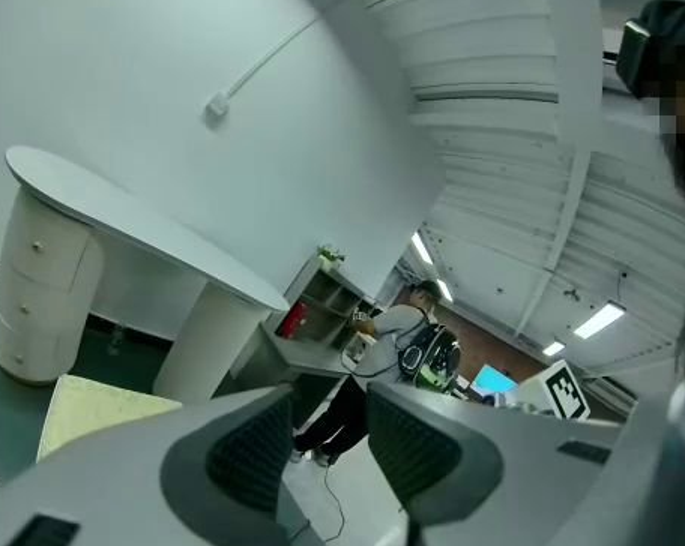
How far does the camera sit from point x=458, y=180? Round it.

Depth: 214 cm.

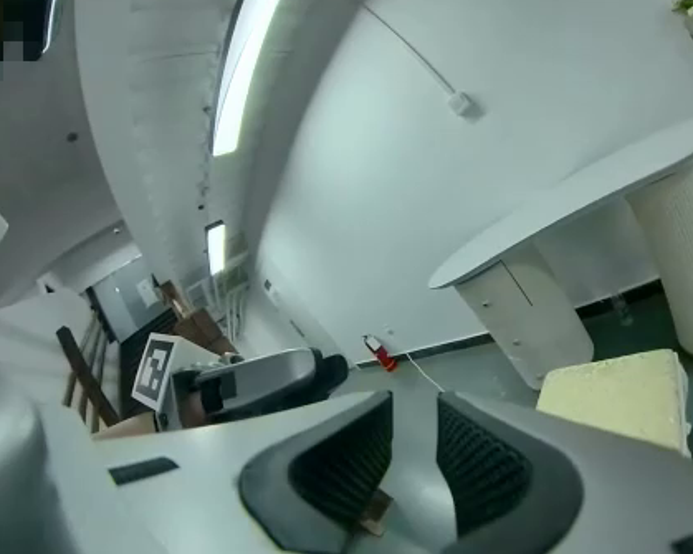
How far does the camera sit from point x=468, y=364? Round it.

Depth: 145 cm.

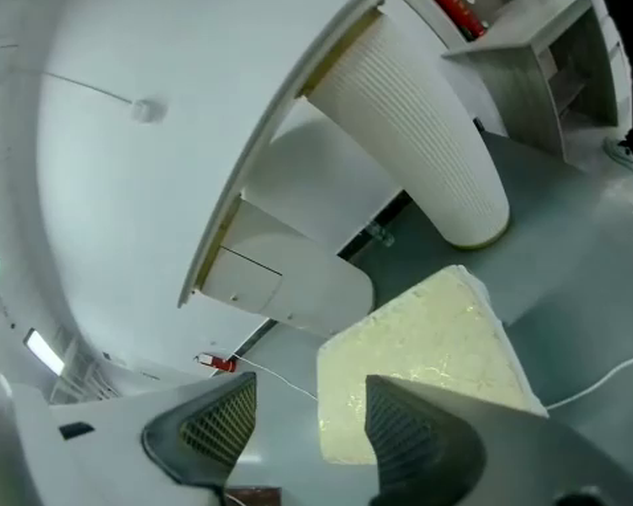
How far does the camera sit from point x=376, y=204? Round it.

Depth: 98 cm.

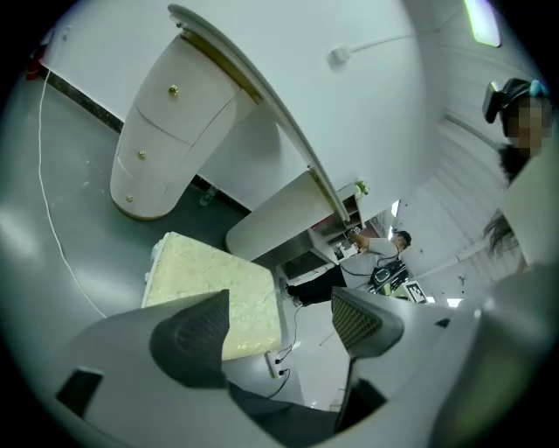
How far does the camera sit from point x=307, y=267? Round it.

Depth: 166 cm.

